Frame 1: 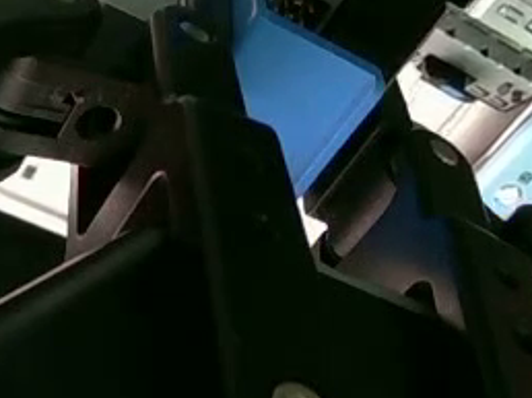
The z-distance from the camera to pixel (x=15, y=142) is 105 mm.
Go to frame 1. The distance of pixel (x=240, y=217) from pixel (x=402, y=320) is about 24 mm.
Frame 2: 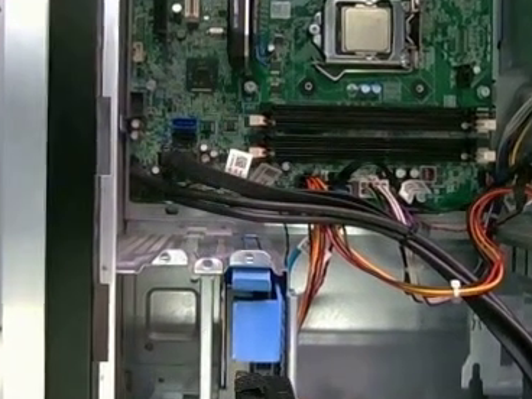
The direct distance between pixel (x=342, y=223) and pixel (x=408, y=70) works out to 127 mm.
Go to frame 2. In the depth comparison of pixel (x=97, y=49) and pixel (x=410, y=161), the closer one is pixel (x=97, y=49).
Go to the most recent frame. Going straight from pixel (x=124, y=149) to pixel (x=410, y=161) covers 190 mm.
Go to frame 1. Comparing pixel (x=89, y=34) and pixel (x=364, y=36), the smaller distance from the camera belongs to pixel (x=89, y=34).
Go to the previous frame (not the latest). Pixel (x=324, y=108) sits 132 mm from the camera.
